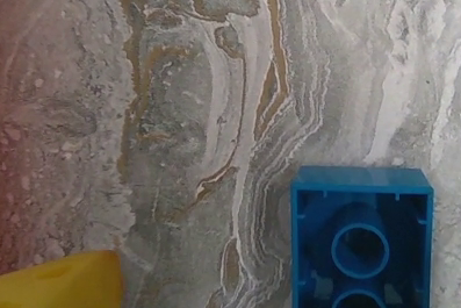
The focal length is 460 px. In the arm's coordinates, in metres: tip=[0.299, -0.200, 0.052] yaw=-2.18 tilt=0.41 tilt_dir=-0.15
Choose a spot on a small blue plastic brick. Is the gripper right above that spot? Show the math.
Small blue plastic brick: at (360, 273)
Spot straight below the gripper: (303, 247)
Error right in the image ≈ 0.014 m
Error up in the image ≈ -0.005 m
Image right, in the arm's axes = (cos(yaw), sin(yaw)) = (cos(-2.18), sin(-2.18)) = (-0.572, -0.820)
Image up, in the arm's axes = (-sin(yaw), cos(yaw)) = (0.820, -0.572)
Move = error right × image right + error up × image up = 0.014 × (-0.572, -0.820) + (-0.005) × (0.820, -0.572) = (-0.012, -0.009) m
Target = tip + move = (0.299, -0.200) + (-0.012, -0.009) = (0.287, -0.209) m
Length of the move = √((-0.012)² + (-0.009)²) = 0.015 m
Lined up (within 0.02 m)? 0.015 < 0.02, so yes
